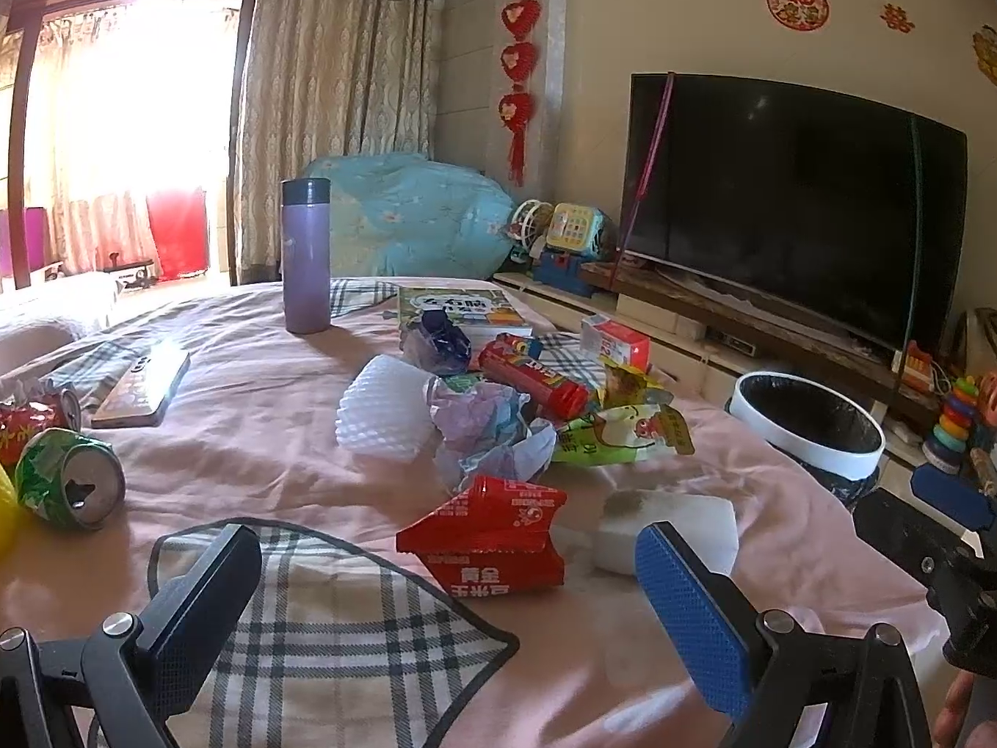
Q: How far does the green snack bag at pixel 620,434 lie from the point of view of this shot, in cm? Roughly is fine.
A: 32 centimeters
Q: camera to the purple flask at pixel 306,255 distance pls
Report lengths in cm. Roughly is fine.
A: 52 centimeters
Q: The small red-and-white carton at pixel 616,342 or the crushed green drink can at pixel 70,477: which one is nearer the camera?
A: the crushed green drink can
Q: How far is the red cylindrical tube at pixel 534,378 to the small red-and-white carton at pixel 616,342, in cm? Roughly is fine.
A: 18 centimeters
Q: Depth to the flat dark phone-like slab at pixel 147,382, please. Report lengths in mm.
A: 413 millimeters
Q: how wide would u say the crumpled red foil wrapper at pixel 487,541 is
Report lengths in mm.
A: 76 millimeters
